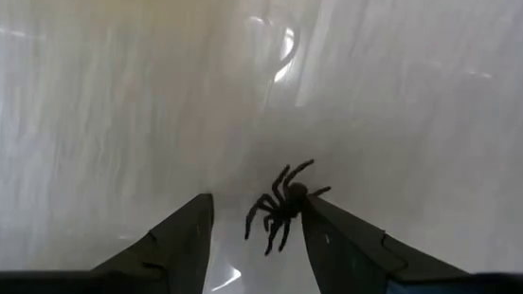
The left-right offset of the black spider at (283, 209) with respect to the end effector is one centimetre right.
